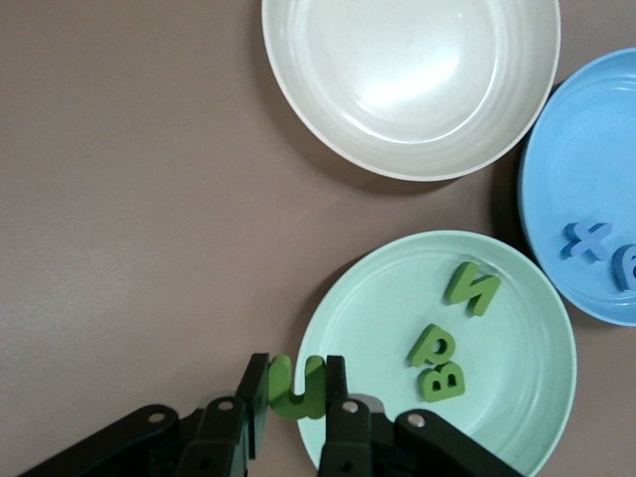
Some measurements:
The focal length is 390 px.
Find the depth of point (327,204). I need it in mm. Tell me briefly. -> Around 263 mm.
Find the distance between point (0,183) and the camera. I need it in mm. Tell me briefly. -> Depth: 230 mm.
Point (240,66) — depth (mm)? Tell me briefly. -> Maybe 250 mm.
